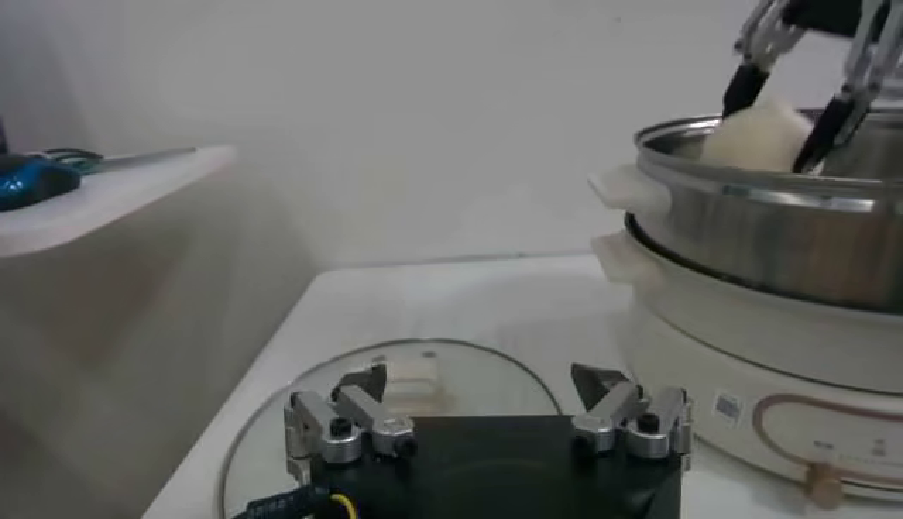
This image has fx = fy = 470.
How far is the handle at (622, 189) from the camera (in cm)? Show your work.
Actual span ≈ 5.4 cm
Endpoints: (593, 189), (668, 189)
Span in pixels = 668 − 593 = 75 px
Depth = focal length × actual span / span in pixels = 470 × 5.4 / 75 = 33.8 cm
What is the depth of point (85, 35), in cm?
60.4
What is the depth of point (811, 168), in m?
0.299
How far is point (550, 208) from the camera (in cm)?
69.0
